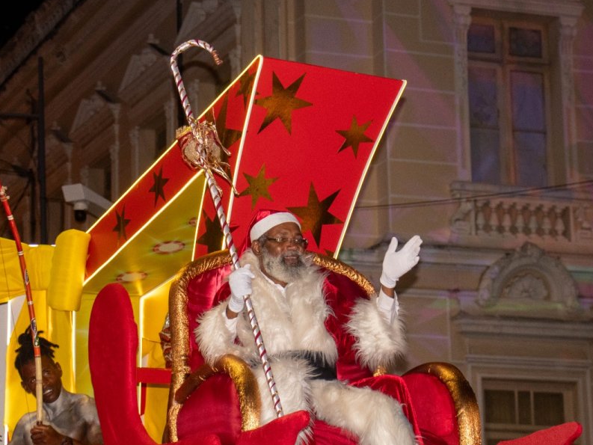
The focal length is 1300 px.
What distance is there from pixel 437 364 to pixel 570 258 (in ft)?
25.5

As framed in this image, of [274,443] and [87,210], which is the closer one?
[274,443]

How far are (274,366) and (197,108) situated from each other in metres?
9.83

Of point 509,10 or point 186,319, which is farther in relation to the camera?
point 509,10

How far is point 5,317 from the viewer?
859cm

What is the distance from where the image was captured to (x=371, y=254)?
12680 mm

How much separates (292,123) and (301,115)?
0.21 ft

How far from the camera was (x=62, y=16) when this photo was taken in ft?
66.3

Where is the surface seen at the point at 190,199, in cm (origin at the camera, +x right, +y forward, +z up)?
(-61, 739, 13)

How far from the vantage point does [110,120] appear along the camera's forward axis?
719 inches

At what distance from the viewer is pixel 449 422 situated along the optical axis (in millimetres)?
5857

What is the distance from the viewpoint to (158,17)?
55.9 ft

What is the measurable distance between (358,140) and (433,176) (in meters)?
6.21

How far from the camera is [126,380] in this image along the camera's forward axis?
606cm

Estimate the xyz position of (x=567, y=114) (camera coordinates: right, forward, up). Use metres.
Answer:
(2.87, 13.90, 1.15)

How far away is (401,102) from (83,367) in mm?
5433

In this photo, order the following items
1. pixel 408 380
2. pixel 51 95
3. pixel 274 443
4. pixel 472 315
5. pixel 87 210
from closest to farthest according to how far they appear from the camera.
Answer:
1. pixel 274 443
2. pixel 408 380
3. pixel 472 315
4. pixel 87 210
5. pixel 51 95

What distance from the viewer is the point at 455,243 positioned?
13.0 meters

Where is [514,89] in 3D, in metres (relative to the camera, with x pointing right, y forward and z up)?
(2.37, 14.18, 1.44)

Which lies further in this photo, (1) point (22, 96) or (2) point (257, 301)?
(1) point (22, 96)

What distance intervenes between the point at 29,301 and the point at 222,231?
1.21 metres

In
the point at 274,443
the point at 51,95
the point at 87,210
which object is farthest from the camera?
the point at 51,95

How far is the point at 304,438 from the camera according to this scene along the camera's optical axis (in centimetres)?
562
